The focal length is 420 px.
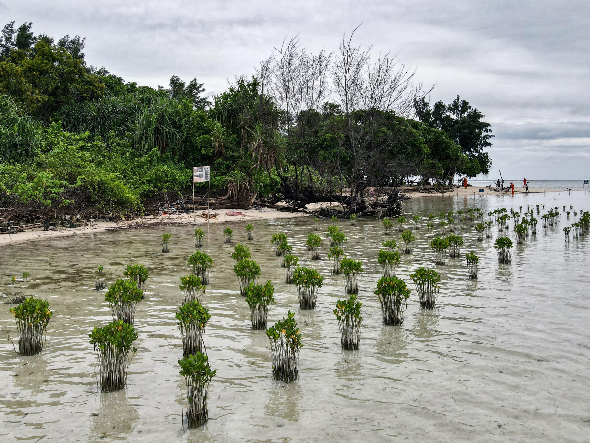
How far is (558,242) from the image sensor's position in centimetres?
1462

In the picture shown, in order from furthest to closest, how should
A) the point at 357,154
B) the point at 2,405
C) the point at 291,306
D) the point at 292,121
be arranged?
the point at 292,121, the point at 357,154, the point at 291,306, the point at 2,405

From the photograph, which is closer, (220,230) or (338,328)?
(338,328)

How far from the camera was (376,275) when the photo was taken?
989 cm

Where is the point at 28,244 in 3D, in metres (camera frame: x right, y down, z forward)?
(-8.72, 0.75, 14.15)

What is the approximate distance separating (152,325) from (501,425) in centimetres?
487

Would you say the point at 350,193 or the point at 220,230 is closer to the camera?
the point at 220,230

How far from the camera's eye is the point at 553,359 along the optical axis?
520 centimetres

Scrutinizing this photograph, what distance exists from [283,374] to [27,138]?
2180 centimetres

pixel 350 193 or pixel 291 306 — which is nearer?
pixel 291 306

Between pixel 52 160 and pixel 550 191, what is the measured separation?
76.1 metres

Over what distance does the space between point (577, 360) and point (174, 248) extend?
442 inches

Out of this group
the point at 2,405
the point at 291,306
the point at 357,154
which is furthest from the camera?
the point at 357,154

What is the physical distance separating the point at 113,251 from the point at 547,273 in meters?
11.8

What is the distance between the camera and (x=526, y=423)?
3868 mm

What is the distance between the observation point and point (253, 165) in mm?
26048

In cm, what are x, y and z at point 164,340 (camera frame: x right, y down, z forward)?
(-180, 165, 592)

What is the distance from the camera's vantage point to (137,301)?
662 centimetres

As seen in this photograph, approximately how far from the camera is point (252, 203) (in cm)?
2770

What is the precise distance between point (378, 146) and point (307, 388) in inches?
1054

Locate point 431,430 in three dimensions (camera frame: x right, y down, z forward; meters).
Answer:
(1.24, 1.88, 3.79)

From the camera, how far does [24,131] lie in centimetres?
2130

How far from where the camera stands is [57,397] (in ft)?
14.4
